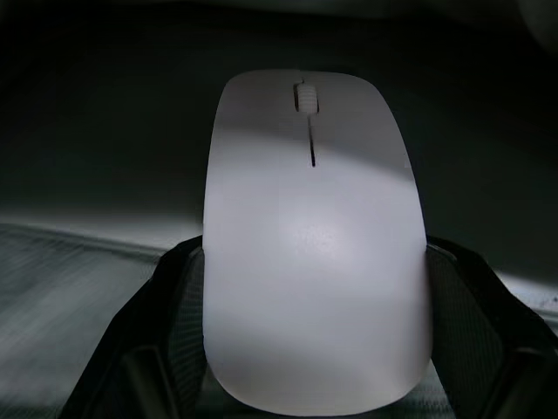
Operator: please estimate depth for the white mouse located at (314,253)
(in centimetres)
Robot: 8.2 cm.
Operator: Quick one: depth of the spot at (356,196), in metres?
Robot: 0.089 m.
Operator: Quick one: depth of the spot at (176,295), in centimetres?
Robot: 6.7 cm.
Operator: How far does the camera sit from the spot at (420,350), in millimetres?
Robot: 81 mm.
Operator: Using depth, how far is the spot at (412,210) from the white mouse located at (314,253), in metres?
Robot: 0.029 m.
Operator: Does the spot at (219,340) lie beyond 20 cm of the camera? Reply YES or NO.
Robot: NO.
